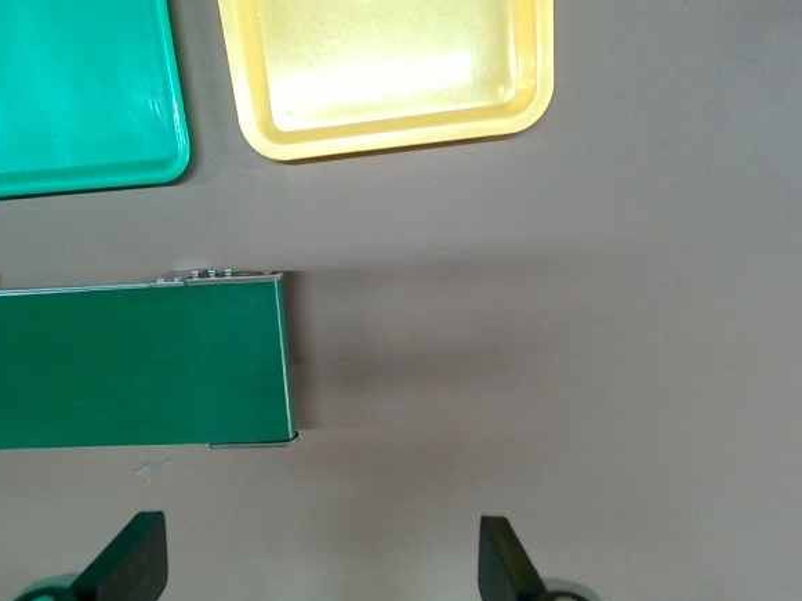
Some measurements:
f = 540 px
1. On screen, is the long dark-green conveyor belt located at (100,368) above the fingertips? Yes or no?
Yes
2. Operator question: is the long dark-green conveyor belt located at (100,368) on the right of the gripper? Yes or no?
No
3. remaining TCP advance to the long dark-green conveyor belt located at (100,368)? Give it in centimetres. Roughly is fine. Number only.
32
